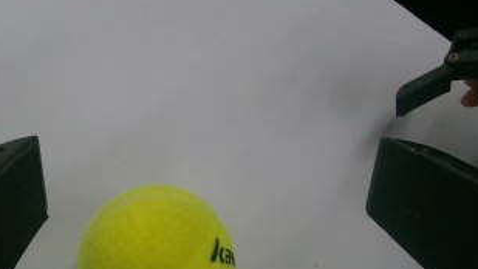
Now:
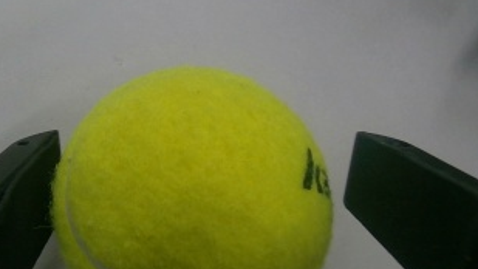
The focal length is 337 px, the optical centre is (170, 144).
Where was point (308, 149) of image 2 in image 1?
[217, 238]
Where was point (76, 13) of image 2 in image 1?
[82, 119]
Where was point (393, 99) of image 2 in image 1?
[309, 178]
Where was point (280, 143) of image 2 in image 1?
[199, 238]
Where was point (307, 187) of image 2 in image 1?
[213, 260]
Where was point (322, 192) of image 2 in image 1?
[223, 262]
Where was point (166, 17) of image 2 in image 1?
[146, 120]
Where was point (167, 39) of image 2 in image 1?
[146, 137]
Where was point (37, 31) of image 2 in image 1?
[56, 134]
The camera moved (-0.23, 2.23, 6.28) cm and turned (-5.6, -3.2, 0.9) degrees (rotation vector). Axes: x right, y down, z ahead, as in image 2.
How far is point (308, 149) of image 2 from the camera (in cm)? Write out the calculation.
Match in image 1: (217, 238)
Lens distortion: small
Corrected for the turn = (217, 238) rotated by (5.6, 3.2, -0.9) degrees = (236, 203)
Disparity in x = 236 − 308 = -72 px
Pixels from centre = 236 − 170 = 66 px
Depth = (focal length × move right − pixels from centre × move ahead) / disparity = (337 × (-0.23) − 66 × 6.28) / (-72) = (-77.51 − 414.48) / (-72) = -491.99 / (-72) = 6.8 cm
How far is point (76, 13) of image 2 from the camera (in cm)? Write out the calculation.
Match in image 1: (82, 119)
Lens distortion: small
Corrected for the turn = (82, 119) rotated by (5.6, 3.2, -0.9) degrees = (100, 87)
Disparity in y = 87 − 13 = 74 px
Pixels from centre = 87 − 144 = -57 px
Depth = (focal length × move down − pixels from centre × move ahead) / disparity = (337 × 2.23 − (-57) × 6.28) / 74 = (751.51 − (-357.96)) / 74 = 1109.47 / 74 = 15.0 cm
